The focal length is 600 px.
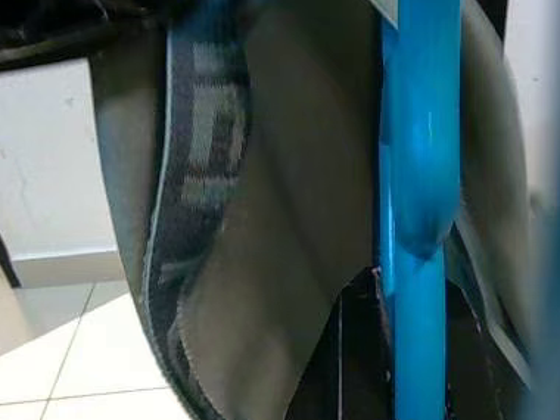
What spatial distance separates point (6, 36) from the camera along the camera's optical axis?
10.3 cm

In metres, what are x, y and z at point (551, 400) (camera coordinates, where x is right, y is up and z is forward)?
(0.034, -0.024, 0.073)

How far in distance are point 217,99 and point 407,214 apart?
0.066 meters

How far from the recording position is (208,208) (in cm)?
12.5

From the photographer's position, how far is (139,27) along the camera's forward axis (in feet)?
0.368

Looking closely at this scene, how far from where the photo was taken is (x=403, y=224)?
70 millimetres

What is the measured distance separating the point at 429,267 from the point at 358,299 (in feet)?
0.053

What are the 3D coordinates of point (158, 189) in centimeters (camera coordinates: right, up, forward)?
(-2.4, 0.4, 12.4)

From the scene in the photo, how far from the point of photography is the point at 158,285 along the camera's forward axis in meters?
0.120

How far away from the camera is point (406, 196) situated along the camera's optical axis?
6.9 cm

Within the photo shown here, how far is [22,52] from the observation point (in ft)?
0.345

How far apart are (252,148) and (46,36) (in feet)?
0.141

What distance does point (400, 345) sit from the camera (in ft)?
0.240

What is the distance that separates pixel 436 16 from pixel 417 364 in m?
0.041

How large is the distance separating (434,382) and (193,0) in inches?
3.33

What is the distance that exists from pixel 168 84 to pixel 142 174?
20mm

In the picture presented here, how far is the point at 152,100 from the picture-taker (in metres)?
0.124

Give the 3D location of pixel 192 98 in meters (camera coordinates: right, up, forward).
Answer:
(-0.018, 0.023, 0.123)
